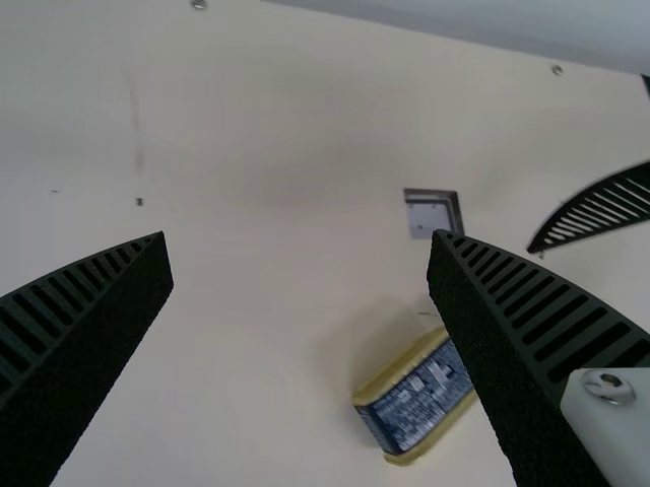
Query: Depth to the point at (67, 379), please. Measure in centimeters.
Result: The camera is 8.0 cm from the point at (67, 379).
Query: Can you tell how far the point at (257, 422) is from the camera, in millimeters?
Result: Roughly 284 mm.
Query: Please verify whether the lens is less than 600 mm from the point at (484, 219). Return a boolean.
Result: True
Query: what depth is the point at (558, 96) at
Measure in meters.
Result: Around 0.501 m.
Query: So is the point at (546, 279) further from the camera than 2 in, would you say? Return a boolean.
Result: True
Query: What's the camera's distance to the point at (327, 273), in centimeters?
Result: I'd say 33.4 cm.
